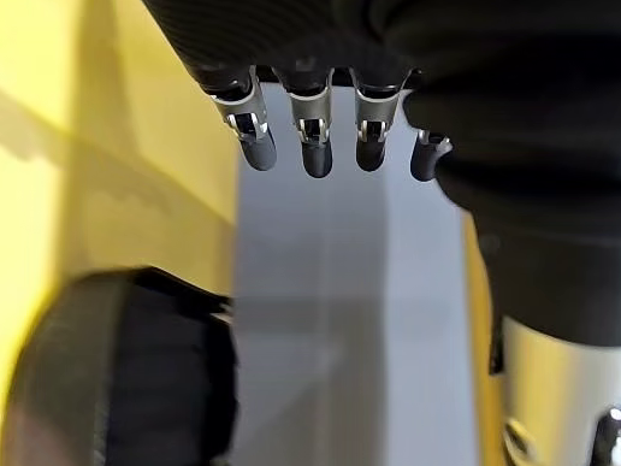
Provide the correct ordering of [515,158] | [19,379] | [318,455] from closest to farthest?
1. [515,158]
2. [19,379]
3. [318,455]

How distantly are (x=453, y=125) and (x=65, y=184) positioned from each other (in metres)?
0.274

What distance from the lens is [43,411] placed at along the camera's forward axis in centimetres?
20.1

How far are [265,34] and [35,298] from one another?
23.3 cm

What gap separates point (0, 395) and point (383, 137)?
244mm

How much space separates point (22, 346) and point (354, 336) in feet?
1.729

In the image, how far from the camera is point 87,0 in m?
0.283

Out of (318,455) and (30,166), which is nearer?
(30,166)

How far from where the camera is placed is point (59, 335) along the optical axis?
0.221 meters

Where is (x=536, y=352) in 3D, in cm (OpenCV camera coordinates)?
(4.0, 2.1, 6.4)

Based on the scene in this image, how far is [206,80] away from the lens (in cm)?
12.1

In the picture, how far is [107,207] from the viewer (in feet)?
1.007

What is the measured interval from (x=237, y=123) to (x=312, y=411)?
60.2 cm

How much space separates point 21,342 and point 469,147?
0.856 feet

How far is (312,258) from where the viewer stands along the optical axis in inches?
27.34

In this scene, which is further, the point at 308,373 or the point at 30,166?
the point at 308,373

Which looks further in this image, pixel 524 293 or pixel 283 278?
pixel 283 278

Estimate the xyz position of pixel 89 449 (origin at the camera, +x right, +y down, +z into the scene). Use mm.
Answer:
(-110, 109, 192)

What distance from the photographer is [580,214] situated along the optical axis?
0.050 meters

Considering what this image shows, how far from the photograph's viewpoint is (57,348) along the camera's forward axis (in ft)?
0.706

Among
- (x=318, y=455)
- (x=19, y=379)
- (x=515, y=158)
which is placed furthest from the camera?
(x=318, y=455)

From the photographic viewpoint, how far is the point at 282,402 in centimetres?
64.3

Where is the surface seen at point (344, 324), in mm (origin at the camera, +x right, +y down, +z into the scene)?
(63, 167, 677)
